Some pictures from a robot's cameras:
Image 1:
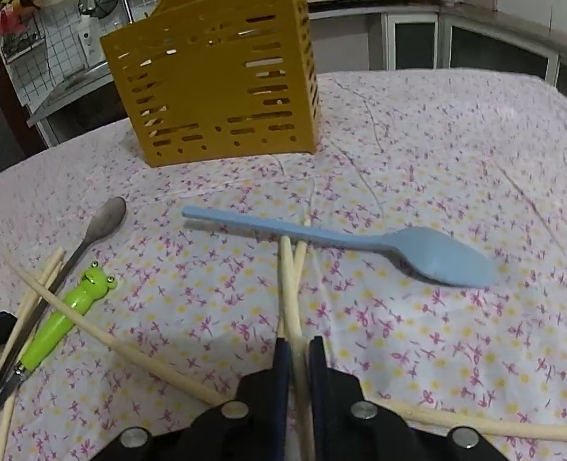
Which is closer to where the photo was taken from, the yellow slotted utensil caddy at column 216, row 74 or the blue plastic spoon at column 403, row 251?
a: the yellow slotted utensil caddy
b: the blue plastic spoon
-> b
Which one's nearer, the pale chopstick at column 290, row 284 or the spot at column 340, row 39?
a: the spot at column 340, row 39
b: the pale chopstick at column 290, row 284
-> b
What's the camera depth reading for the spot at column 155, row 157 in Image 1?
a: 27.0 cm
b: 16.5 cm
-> a
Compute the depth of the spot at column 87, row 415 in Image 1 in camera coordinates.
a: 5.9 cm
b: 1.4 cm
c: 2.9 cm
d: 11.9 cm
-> d
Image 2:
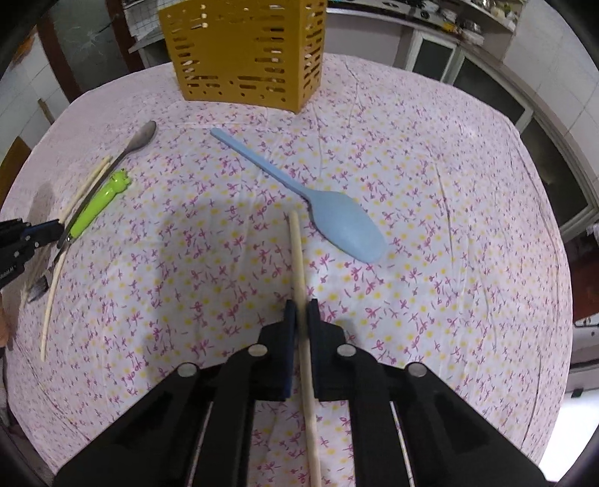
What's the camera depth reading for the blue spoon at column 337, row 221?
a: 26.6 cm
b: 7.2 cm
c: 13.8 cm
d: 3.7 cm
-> c
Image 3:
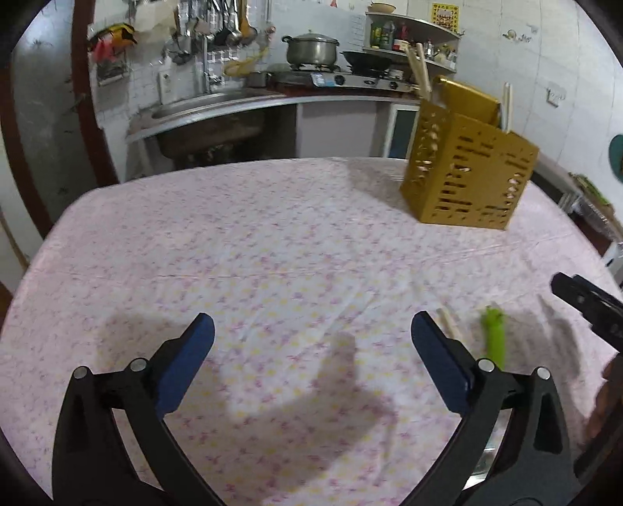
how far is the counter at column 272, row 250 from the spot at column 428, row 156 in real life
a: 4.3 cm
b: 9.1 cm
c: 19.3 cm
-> c
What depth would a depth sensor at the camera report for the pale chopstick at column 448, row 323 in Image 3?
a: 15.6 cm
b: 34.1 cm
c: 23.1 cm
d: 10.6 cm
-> a
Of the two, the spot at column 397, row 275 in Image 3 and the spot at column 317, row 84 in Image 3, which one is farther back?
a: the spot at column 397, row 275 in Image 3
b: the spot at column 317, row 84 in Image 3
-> b
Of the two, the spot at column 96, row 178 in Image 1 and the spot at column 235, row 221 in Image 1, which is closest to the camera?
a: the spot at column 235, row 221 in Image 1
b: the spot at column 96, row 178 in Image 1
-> a
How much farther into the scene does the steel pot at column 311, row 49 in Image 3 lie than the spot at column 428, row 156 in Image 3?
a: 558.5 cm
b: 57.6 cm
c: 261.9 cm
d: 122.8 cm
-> b
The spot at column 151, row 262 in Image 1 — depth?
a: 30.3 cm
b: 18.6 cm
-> b
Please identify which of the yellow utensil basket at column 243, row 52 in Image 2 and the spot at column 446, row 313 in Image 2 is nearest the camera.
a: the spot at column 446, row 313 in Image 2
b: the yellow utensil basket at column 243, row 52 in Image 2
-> a
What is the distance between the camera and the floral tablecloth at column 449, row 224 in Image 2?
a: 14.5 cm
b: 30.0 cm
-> a
